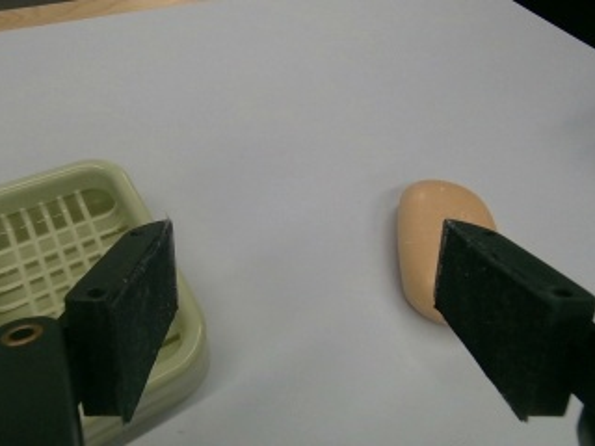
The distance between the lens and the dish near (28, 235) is 185 millimetres.
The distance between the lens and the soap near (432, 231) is 223 millimetres.
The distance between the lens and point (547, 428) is 193 millimetres.
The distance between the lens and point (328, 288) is 215 millimetres.
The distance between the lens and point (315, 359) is 191 millimetres.
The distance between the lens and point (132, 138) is 253 millimetres.
